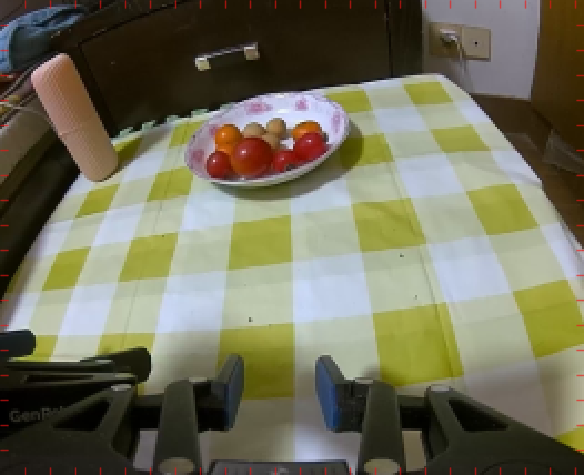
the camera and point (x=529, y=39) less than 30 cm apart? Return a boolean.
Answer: False
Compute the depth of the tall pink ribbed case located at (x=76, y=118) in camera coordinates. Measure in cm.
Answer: 35.6 cm
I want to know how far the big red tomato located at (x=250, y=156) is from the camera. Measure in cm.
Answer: 33.0 cm
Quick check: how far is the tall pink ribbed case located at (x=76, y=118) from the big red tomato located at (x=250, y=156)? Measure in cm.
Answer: 23.7 cm
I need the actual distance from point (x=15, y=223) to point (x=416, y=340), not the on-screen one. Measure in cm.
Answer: 48.0 cm
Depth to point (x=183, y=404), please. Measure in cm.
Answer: 7.5 cm
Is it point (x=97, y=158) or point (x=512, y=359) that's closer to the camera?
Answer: Point (x=512, y=359)
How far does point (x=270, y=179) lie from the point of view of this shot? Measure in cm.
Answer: 30.5 cm
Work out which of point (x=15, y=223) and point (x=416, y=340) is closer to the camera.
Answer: Point (x=416, y=340)
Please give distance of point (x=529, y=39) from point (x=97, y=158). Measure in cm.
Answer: 103.4 cm
